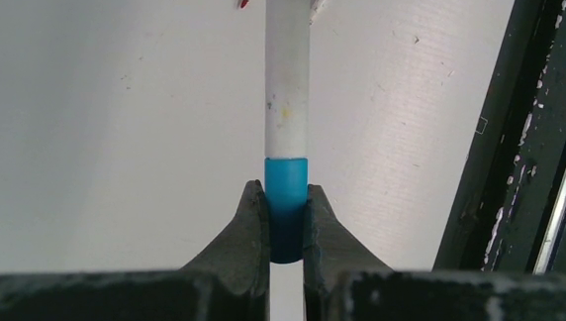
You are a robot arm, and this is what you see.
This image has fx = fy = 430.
**Question:** Measure how far the surface at 272,132 and the surface at 531,121 are from each other. Reply in plain English.
**Answer:** Roughly 30.2 centimeters in a straight line.

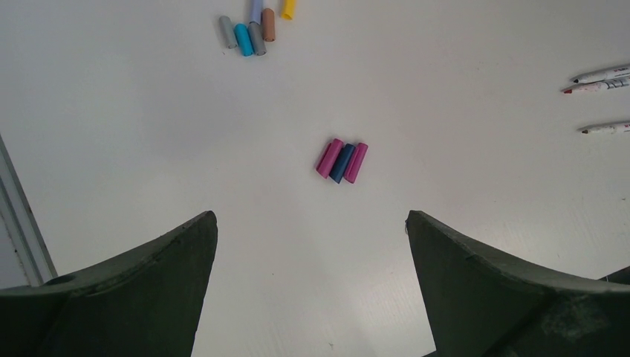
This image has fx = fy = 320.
**Question:** Measure how far the surface at 84,227 and the surface at 209,165 are from each other. Reply in plain English.
**Answer:** Roughly 14.3 centimeters in a straight line.

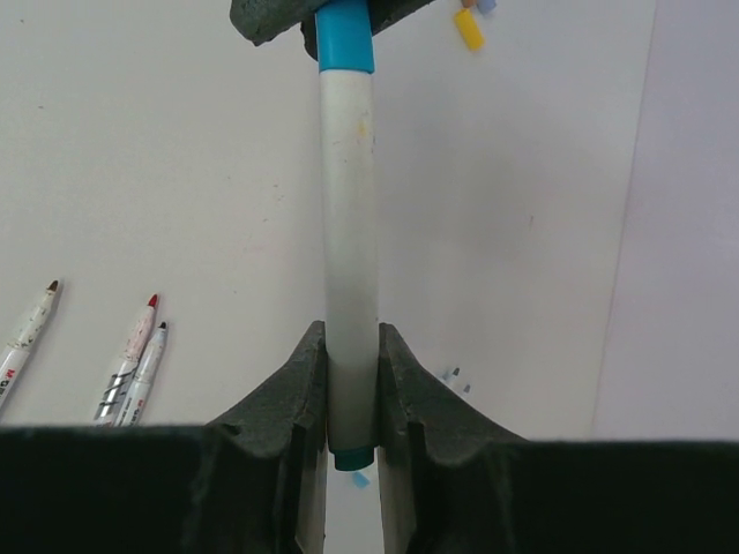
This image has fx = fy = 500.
**Question:** Measure how far the surface at 634,317 and the surface at 390,64 are from each other. Reply in plain English.
**Answer:** Roughly 39.5 centimeters in a straight line.

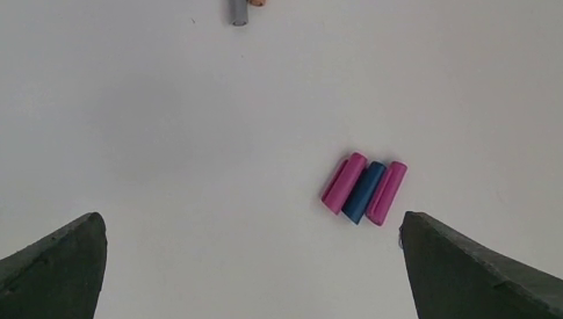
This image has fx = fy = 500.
**Question:** Measure how far the surface at 1,280 and the surface at 346,253 are from each other. Reply in plain English.
**Answer:** Roughly 25.2 centimeters in a straight line.

